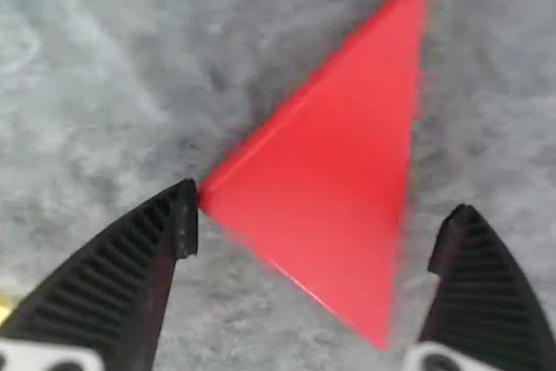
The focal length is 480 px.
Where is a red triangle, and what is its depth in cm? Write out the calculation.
Location: (312, 190)
Edge pixels: (244, 145), (406, 166)
Apparent span = sqrt((406 - 244)^2 + (166 - 145)^2) = 163 px
True span: about 3.9 cm
Distance = focal length * true span / apparent span = 480 * 3.9 / 163 = 11.5 cm
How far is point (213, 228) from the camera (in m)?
0.128
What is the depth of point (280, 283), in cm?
13.4
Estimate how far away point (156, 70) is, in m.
0.113
